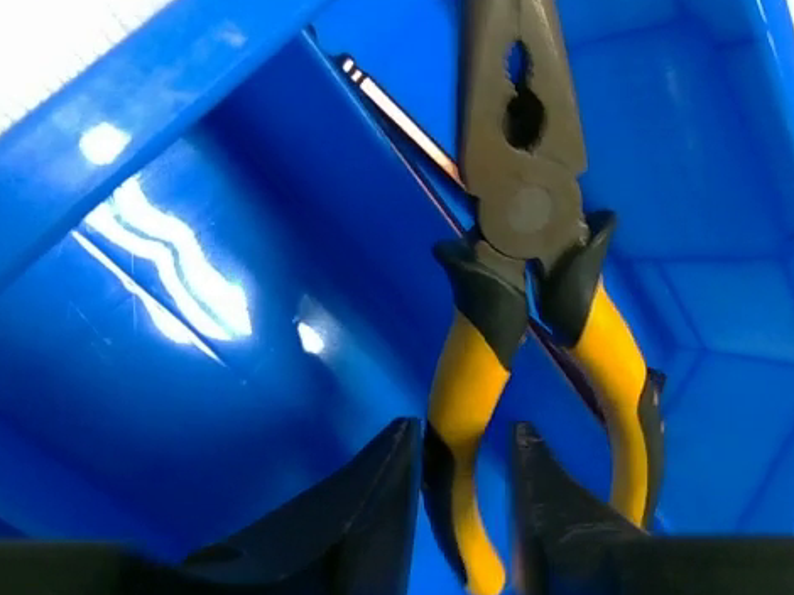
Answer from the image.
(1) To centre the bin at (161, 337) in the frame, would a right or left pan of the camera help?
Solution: left
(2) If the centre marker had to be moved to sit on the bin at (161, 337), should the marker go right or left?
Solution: left
